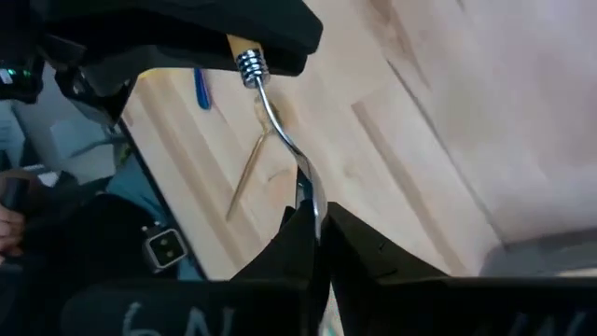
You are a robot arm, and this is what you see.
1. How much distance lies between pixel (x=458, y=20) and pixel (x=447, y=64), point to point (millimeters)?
approximately 27 millimeters
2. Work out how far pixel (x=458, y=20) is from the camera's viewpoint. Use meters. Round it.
approximately 0.19 meters
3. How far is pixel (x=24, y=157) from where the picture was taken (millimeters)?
approximately 3312 millimeters
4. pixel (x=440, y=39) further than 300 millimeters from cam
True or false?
false
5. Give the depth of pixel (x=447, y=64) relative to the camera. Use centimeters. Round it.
approximately 20 centimeters
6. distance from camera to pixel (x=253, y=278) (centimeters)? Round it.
approximately 6 centimeters
